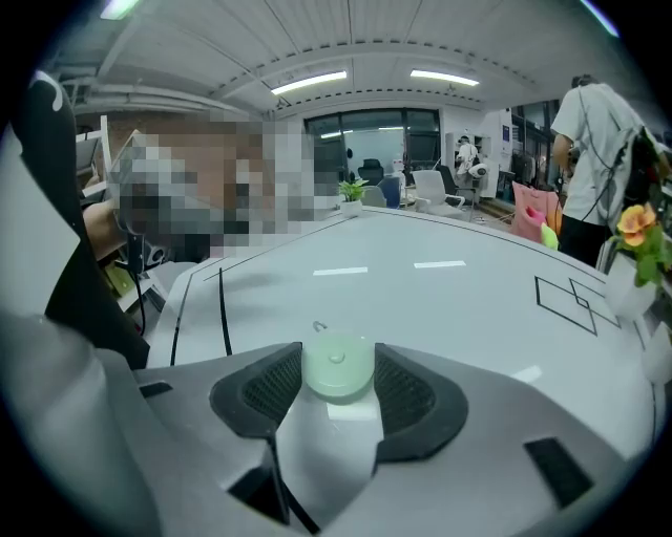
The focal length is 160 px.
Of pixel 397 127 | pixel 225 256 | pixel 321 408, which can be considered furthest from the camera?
pixel 397 127

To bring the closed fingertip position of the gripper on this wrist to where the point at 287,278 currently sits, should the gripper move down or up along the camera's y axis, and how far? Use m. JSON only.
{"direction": "up", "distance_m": 0.036}

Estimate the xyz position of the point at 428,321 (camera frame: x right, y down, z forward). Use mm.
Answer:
(84, 50, 128)

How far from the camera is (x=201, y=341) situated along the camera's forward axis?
5.28 inches

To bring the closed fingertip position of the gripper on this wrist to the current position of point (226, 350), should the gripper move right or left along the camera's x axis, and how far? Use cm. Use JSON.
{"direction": "left", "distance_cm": 10.1}

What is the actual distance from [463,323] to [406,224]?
0.873 feet

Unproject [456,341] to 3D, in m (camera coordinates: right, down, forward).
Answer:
(0.098, 0.062, 0.105)

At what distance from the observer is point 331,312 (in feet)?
0.514

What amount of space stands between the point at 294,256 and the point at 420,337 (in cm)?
23.0

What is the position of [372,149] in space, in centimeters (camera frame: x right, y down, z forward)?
(90.5, -303.1, 347.6)

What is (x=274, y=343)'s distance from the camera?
131 mm

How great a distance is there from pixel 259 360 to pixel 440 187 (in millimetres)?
2460

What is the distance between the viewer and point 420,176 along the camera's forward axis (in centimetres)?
171.6

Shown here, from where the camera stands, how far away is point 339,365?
0.306ft

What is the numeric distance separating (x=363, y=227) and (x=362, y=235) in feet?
0.166

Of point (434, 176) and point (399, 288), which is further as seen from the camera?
point (434, 176)

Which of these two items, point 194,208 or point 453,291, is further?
point 453,291

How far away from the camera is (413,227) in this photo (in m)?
0.319

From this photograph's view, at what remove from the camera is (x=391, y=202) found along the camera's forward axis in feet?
6.138

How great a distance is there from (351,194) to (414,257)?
10.87 inches

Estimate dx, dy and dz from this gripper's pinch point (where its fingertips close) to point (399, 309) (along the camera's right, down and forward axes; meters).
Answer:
(0.068, -0.011, 0.039)

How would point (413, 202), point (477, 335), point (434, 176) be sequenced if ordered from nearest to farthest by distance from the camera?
point (477, 335)
point (434, 176)
point (413, 202)

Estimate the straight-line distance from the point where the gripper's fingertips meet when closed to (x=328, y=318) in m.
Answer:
0.044

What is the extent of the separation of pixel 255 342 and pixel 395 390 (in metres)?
0.127

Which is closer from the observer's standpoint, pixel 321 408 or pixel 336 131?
pixel 321 408

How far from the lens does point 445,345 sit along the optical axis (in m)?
0.105

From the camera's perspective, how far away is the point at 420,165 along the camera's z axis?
3.468 m
